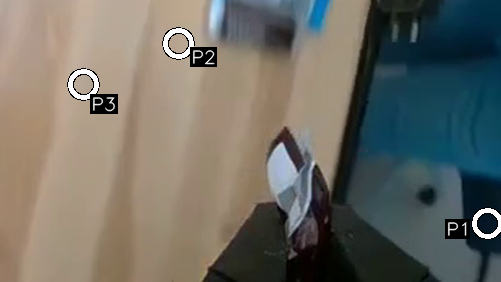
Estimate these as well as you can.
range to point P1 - 112 cm.
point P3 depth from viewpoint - 32 cm.
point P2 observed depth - 35 cm.
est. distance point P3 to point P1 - 103 cm.
